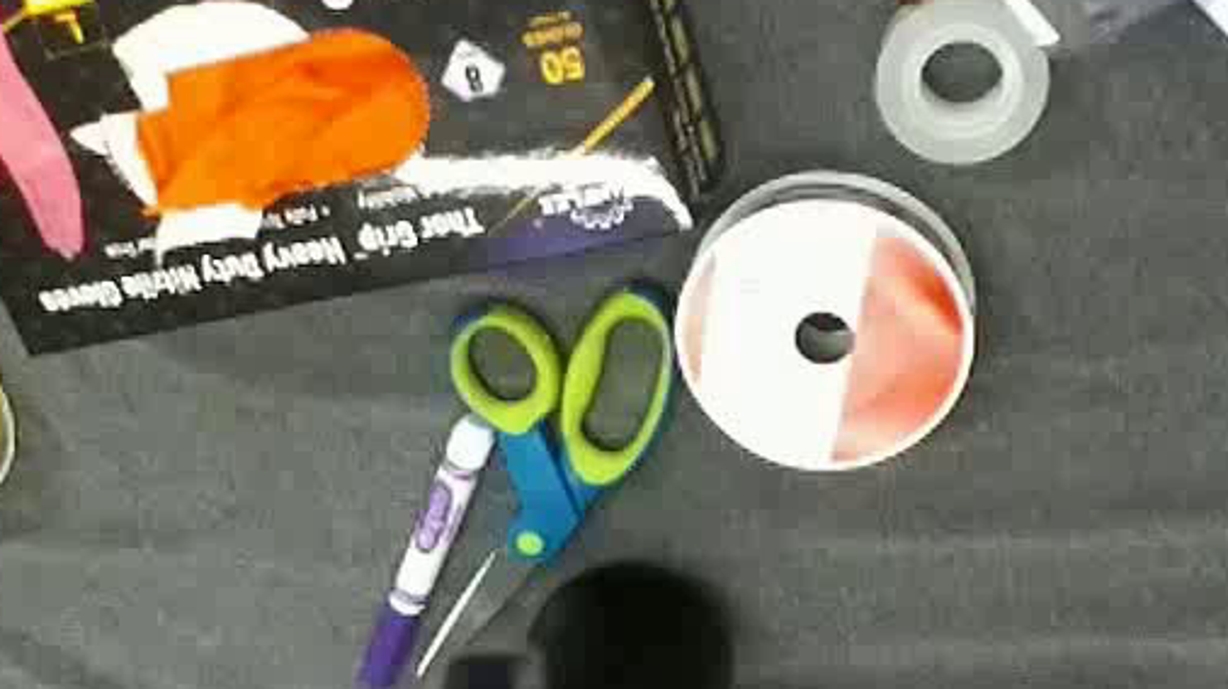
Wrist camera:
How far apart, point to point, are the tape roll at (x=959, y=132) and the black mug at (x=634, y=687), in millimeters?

Somewhere around 219 millimeters.

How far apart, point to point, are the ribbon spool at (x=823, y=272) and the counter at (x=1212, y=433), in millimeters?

Somewhere around 154 millimeters.

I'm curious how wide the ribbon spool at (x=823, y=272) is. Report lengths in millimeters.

102 millimeters wide.

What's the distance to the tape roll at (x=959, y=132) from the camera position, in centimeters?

Somewhere near 57.3 centimeters.

